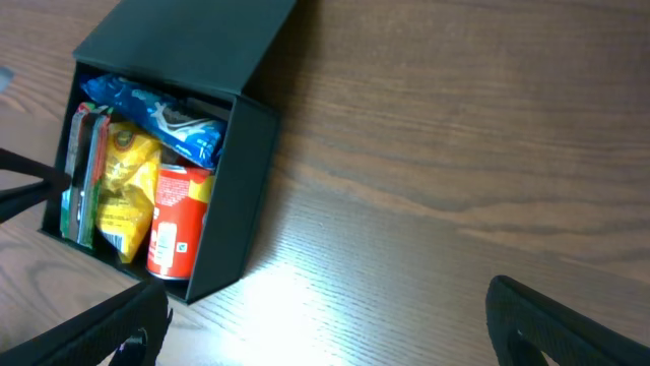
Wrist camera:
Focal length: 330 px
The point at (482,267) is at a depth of twenty-seven centimetres.
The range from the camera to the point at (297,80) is thirty-three centimetres.
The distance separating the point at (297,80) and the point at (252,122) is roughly eight centimetres.
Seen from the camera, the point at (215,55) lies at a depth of twenty-eight centimetres.
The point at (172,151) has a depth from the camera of thirty-one centimetres.
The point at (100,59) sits thirty-one centimetres from the camera.
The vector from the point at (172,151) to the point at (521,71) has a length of thirty-one centimetres.
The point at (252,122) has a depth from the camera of twenty-nine centimetres.
